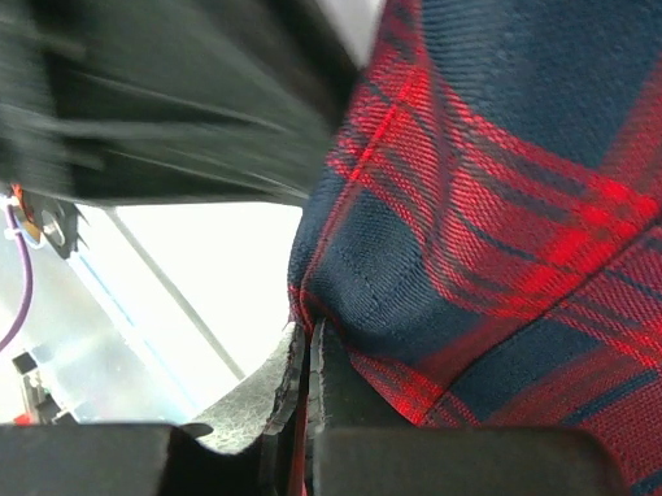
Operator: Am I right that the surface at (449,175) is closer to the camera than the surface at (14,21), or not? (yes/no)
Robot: No
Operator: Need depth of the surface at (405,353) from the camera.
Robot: 135 mm
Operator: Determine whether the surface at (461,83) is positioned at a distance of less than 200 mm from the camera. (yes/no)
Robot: Yes
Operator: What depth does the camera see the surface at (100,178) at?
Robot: 127 mm
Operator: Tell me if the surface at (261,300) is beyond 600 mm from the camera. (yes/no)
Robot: No
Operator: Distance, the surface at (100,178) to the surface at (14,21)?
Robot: 45 mm
